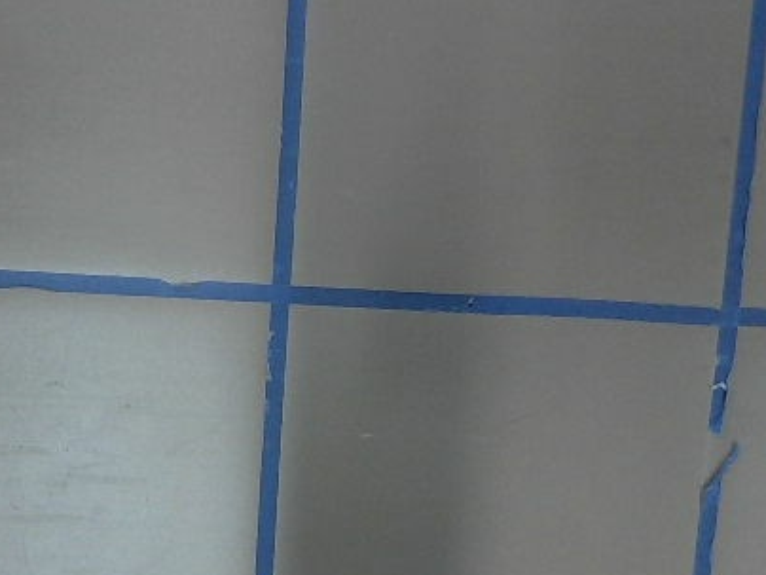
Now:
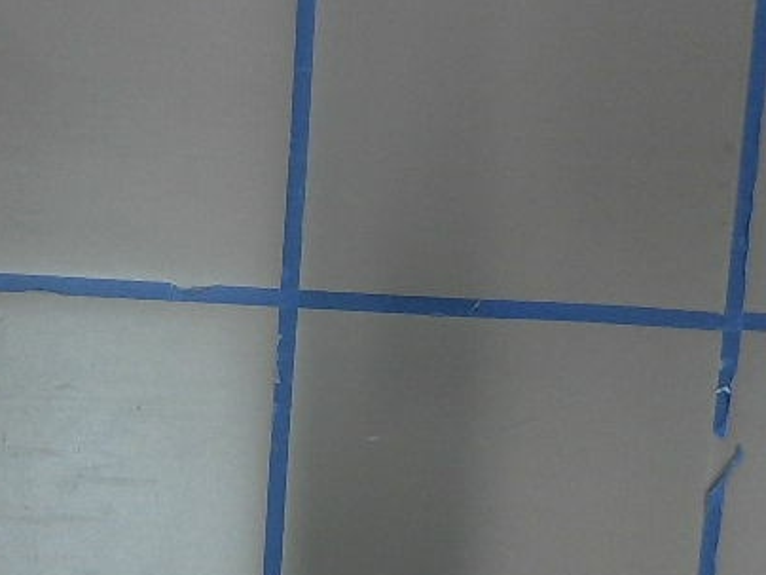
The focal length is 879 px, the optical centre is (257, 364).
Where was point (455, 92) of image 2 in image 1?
[450, 84]
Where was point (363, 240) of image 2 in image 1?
[355, 235]
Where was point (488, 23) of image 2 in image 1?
[482, 14]
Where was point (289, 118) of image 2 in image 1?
[280, 111]
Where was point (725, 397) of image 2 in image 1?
[721, 393]
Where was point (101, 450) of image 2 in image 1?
[91, 449]
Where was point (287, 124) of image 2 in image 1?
[278, 117]
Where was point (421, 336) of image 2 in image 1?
[415, 333]
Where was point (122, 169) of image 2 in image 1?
[110, 163]
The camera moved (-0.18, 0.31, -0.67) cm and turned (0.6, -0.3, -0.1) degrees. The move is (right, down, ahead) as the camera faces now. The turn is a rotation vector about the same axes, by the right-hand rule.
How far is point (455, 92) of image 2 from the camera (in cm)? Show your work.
Same point in image 1: (450, 84)
Lens distortion: small
With the camera's turn undone = (450, 84) rotated by (-0.6, 0.3, 0.1) degrees = (455, 94)
Disparity in y = 94 - 92 = 2 px, too small to triangulate
Depth by eye: about 46.3 cm
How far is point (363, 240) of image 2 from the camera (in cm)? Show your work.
Same point in image 1: (355, 235)
Lens distortion: small
With the camera's turn undone = (355, 235) rotated by (-0.6, 0.3, 0.1) degrees = (360, 244)
Disparity in y = 244 - 240 = 4 px, too small to triangulate
Depth by eye: about 47.0 cm
